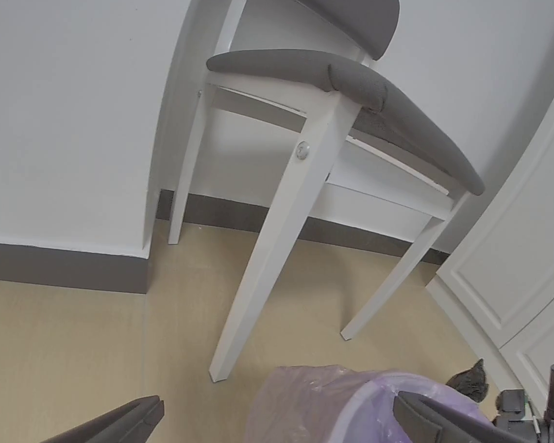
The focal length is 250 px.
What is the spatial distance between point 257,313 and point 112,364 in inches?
10.29

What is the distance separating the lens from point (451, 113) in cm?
77.1

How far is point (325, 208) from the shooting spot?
0.85m

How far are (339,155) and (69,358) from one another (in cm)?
46.0

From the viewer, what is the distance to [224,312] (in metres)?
0.49

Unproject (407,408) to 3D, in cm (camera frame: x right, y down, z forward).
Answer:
(4.7, 6.3, 6.6)

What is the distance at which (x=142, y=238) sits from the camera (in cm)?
40.1

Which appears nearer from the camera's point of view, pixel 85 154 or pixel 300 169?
pixel 300 169

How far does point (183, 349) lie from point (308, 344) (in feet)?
0.87

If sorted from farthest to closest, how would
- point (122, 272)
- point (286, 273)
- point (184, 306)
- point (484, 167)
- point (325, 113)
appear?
1. point (484, 167)
2. point (286, 273)
3. point (184, 306)
4. point (122, 272)
5. point (325, 113)

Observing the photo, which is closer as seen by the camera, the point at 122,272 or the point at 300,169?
the point at 300,169

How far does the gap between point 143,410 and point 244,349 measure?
0.40 meters

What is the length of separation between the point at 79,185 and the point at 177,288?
28.1 cm

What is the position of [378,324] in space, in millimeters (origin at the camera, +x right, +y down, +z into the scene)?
(293, 283, 644)

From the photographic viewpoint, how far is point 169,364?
13.60 inches

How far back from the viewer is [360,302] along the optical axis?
2.310 ft

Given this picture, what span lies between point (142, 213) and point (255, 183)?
0.39 meters

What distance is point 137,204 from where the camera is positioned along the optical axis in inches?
14.43

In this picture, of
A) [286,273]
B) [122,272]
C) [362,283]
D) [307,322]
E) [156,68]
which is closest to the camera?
[156,68]

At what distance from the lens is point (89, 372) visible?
0.28 meters

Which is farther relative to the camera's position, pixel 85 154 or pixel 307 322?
pixel 307 322

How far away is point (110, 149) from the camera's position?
0.31 metres

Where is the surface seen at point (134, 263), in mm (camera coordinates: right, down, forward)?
(-253, 66, 405)
